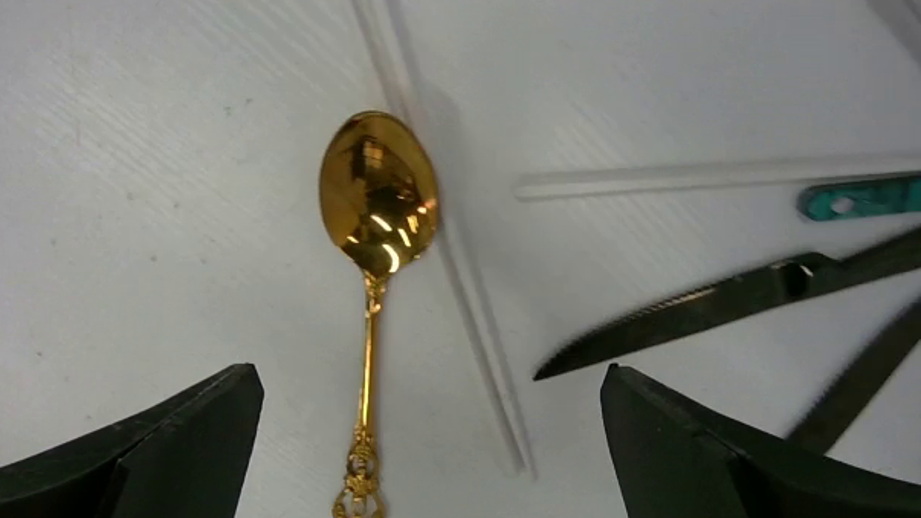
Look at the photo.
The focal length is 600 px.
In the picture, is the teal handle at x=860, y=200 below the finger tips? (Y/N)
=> N.
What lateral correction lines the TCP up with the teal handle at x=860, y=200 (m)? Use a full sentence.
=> With respect to the gripper tips, the lateral displacement of the teal handle at x=860, y=200 is 0.158 metres right.
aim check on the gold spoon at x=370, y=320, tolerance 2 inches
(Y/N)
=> N
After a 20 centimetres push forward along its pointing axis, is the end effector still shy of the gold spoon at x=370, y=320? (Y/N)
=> N
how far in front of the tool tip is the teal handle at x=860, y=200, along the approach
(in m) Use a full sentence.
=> Counting only the direction the gripper points, the teal handle at x=860, y=200 is ahead of the jaw tips by 0.088 metres.
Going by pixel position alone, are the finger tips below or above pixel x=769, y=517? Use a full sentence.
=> The finger tips appear above pixel x=769, y=517 in the image.
